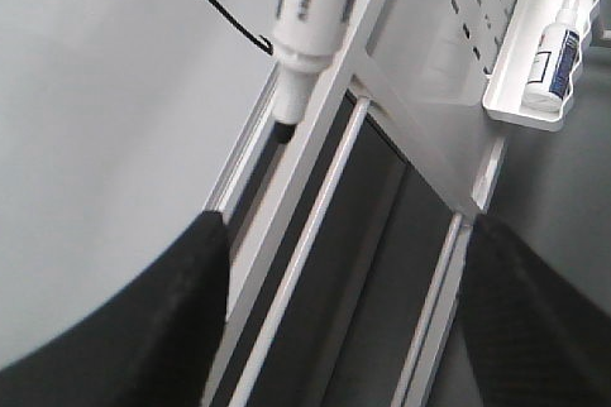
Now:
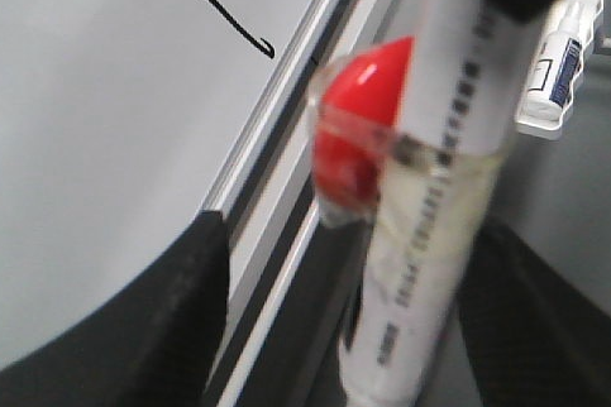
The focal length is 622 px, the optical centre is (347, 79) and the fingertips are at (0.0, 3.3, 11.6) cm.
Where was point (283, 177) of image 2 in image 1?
[283, 183]
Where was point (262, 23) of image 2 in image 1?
[260, 20]
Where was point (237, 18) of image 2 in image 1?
[236, 16]
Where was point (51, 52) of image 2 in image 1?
[56, 58]
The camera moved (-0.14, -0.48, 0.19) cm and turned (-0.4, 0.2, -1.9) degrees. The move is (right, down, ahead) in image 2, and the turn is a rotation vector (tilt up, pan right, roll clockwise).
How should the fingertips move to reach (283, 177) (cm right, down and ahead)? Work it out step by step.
Same point in image 1: (283, 183)
Lens distortion: small
Without the rotation = (283, 183) rotated by (0.4, -0.2, 1.9) degrees = (278, 176)
Disparity in x = 278 - 283 = -5 px, too small to triangulate
Depth by eye ≈ 37.8 cm
Right of the camera = (x - centre x) × depth / focal length = (283 - 347) × 37.8 / 622 = -3.9 cm
Down from the camera = (y - centre y) × depth / focal length = (177 - 79) × 37.8 / 622 = 6.0 cm
From the fingertips = (right, down, depth) - fingertips = (-3.9, 6.0, 37.8) - (0.0, 3.3, 11.6) = (-3.9, 2.7, 26.2) cm
Is that point where the fingertips would close? no
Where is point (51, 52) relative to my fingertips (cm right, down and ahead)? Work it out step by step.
Same point in image 1: (56, 58)
Lens distortion: small
Without the rotation = (56, 58) rotated by (0.4, -0.2, 1.9) degrees = (54, 44)
Disparity in y = 44 - 52 = -8 px, too small to triangulate
Depth by eye ≈ 23.9 cm
Right of the camera = (x - centre x) × depth / focal length = (51 - 347) × 23.9 / 622 = -11.4 cm
Down from the camera = (y - centre y) × depth / focal length = (52 - 79) × 23.9 / 622 = -1.0 cm
From the fingertips = (right, down, depth) - fingertips = (-11.4, -1.0, 23.9) - (0.0, 3.3, 11.6) = (-11.4, -4.3, 12.3) cm
Is that point where the fingertips would close? no
